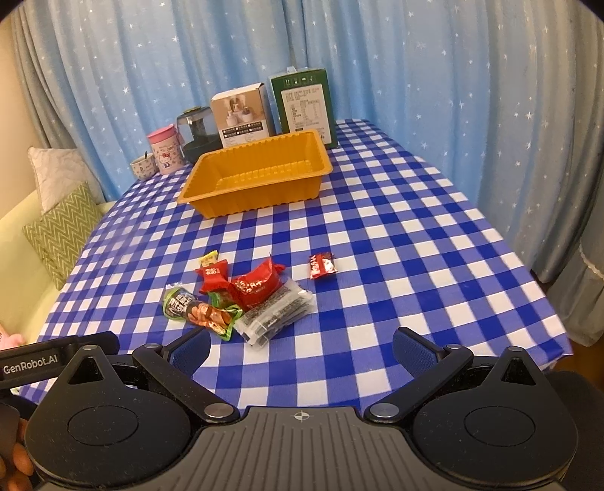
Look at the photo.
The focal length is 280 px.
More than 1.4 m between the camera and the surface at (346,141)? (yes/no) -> No
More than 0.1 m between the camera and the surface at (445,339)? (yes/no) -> Yes
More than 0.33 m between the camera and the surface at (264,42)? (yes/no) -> Yes
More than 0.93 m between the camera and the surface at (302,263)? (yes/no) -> No
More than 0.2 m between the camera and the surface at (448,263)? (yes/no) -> Yes
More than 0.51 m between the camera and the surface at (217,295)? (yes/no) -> No
